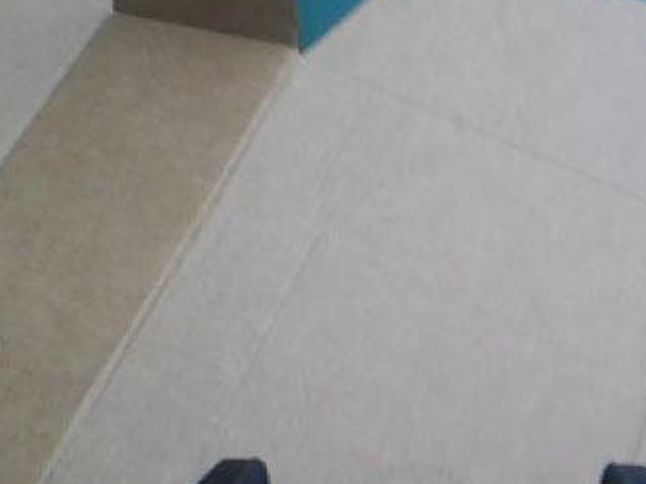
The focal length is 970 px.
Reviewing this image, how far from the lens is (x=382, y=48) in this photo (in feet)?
1.424

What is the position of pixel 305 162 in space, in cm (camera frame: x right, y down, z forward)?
(-0.7, -3.2, 40.5)

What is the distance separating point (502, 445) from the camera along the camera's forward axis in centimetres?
34.5

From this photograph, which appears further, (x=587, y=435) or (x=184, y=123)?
(x=184, y=123)

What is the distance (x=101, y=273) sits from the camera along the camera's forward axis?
1.266 feet

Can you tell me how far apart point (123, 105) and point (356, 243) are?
120 mm

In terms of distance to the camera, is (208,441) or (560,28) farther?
(560,28)

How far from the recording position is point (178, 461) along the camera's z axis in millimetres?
347

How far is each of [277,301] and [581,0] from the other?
20.0 cm

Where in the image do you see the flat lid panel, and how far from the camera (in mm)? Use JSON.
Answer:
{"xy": [443, 242], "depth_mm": 385}

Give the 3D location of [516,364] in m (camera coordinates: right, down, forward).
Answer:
(0.072, 0.046, 0.359)

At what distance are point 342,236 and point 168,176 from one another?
7.6cm

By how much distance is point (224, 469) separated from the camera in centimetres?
11.5

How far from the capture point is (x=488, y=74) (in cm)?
42.4

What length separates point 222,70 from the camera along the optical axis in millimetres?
433

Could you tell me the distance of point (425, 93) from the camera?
16.58 inches

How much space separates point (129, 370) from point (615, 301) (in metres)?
0.185
